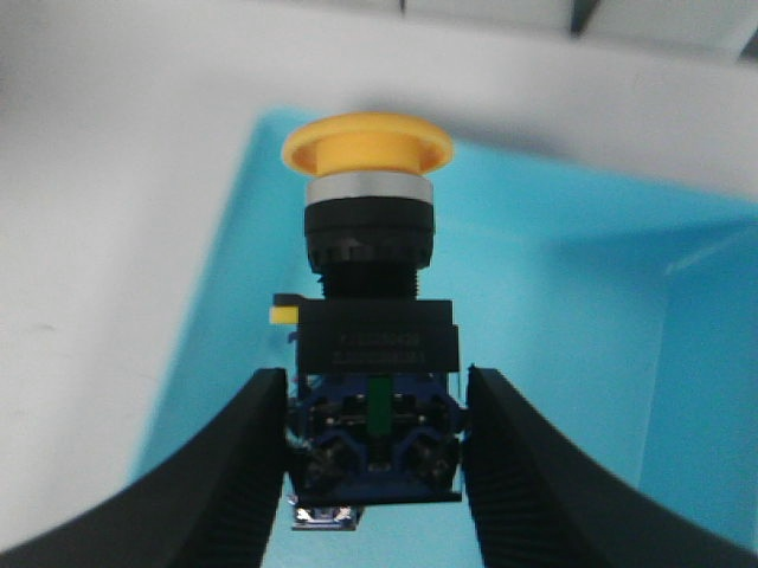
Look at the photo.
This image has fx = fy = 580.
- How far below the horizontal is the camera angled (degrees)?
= 79
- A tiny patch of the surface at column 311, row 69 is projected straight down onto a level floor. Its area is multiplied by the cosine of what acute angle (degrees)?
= 0
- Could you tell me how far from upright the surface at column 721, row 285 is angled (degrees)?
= 6
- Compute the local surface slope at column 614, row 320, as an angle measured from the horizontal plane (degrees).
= 13
